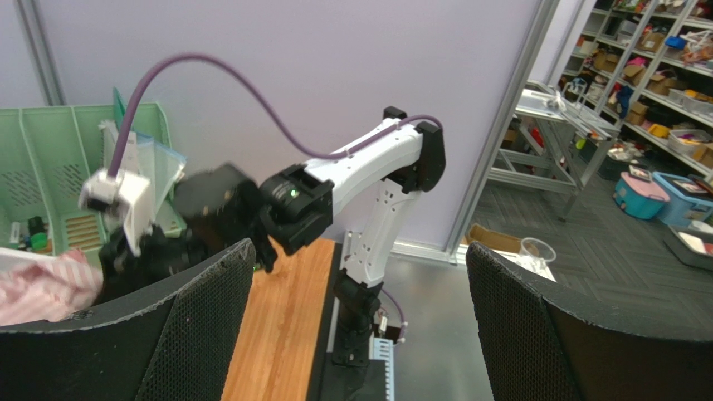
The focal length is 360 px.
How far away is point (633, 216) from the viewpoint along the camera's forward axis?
10.778 ft

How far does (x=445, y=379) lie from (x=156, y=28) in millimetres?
924

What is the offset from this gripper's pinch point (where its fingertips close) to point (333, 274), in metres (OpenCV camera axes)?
(-0.067, 0.151, 0.720)

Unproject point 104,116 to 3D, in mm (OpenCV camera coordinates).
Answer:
(-565, -192, 786)

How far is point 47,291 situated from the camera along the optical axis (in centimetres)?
34.9

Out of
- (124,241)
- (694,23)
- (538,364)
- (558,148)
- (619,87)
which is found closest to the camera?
(538,364)

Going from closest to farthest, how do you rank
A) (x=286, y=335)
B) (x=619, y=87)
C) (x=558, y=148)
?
(x=286, y=335), (x=558, y=148), (x=619, y=87)

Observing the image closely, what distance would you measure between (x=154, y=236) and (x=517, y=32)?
736 mm

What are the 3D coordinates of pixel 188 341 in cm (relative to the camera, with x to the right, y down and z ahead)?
(-4.5, 3.5, 9.2)

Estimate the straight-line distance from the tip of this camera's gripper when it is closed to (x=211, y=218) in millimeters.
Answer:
203

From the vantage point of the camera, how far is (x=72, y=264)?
1.202 ft

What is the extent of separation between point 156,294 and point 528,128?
4.223 meters

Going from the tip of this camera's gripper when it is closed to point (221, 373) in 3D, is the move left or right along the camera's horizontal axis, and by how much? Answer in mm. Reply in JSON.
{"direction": "left", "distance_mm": 44}

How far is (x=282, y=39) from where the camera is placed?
750mm

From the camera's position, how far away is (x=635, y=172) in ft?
11.388

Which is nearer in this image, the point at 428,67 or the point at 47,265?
the point at 47,265

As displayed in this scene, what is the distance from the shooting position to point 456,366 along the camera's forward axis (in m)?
0.713

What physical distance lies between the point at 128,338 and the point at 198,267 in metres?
0.044

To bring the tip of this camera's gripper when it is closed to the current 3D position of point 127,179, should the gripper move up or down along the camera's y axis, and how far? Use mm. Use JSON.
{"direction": "up", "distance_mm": 42}

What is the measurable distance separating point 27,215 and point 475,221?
252.0cm

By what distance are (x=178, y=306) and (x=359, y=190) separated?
379 mm

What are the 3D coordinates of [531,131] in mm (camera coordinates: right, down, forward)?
(1782, -758, 3770)

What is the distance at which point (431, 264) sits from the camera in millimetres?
961

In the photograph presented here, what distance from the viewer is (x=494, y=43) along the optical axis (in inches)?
28.81

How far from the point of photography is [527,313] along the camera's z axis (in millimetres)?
93

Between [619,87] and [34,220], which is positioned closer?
[34,220]

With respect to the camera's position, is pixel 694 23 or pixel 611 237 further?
pixel 694 23
